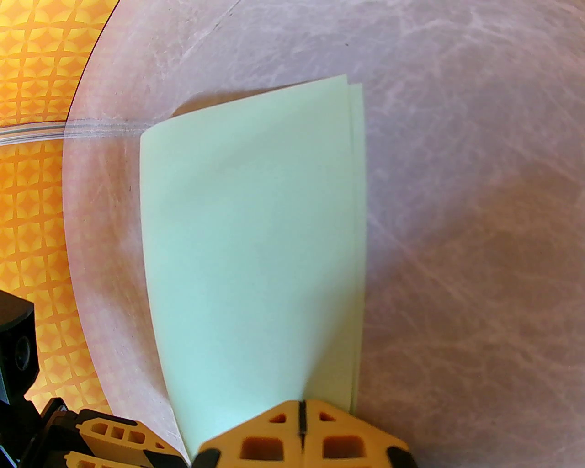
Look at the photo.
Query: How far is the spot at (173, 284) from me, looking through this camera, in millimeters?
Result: 109 mm
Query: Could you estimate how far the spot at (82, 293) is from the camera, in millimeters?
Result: 388 mm
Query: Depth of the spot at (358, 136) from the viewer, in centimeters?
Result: 6.6 cm
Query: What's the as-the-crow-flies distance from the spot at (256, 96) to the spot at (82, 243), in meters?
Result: 0.361 m
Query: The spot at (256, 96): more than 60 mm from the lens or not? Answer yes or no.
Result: Yes
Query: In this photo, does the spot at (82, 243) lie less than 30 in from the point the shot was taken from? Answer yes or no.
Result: Yes
